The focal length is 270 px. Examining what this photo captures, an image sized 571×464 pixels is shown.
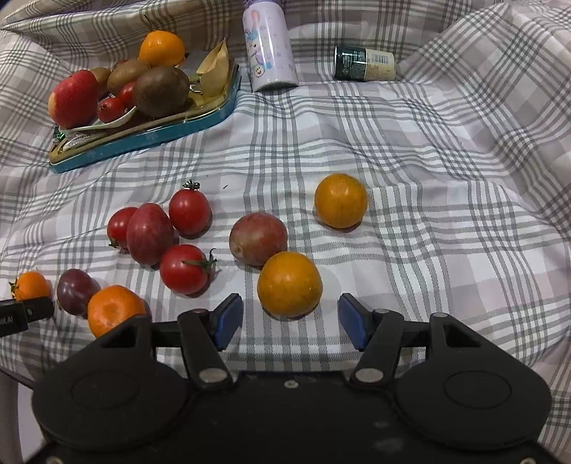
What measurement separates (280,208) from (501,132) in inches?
10.71

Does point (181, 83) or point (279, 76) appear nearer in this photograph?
point (181, 83)

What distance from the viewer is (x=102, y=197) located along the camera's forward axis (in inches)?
9.05

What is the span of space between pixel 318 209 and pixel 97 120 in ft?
1.03

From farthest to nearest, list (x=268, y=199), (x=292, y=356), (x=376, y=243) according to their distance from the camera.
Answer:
(x=268, y=199) > (x=376, y=243) > (x=292, y=356)

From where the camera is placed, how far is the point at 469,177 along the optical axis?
228mm

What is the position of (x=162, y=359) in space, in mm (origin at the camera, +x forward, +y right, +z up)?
(137, -80, -76)

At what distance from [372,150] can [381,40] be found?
24.4 cm

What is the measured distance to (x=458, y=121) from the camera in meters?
0.28

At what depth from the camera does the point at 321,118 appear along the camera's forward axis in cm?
27.8

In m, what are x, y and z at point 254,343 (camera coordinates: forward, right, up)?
(0.156, -0.024, -0.067)

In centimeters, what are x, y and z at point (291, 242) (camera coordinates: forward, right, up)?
(19.3, -0.1, -0.4)

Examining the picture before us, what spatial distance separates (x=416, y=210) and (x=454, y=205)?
4.2 cm

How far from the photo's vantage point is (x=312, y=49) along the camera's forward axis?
35.8cm

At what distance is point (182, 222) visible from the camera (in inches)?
7.35

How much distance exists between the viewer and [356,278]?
17.3cm

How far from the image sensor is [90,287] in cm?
16.0

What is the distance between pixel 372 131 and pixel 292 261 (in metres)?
0.20

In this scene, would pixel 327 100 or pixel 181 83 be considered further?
pixel 327 100

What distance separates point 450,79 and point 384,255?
0.32 metres

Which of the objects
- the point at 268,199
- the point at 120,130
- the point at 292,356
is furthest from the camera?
the point at 120,130

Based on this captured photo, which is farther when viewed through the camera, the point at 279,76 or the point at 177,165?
the point at 279,76

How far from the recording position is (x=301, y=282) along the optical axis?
0.15m
